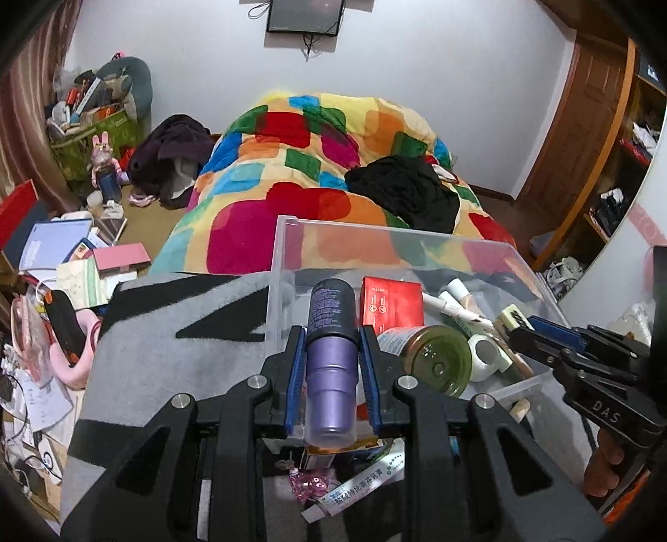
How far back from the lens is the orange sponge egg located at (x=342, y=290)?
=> I can't spot any orange sponge egg.
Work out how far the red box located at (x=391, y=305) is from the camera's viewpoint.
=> The red box located at (x=391, y=305) sits about 213 millimeters away.
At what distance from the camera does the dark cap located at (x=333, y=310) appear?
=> 119 millimeters from the camera.
